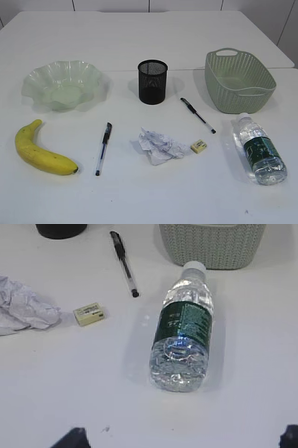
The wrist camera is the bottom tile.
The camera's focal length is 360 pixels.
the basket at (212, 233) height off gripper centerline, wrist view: up by 1.1 inches
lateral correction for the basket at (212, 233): right
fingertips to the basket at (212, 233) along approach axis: 15.2 inches
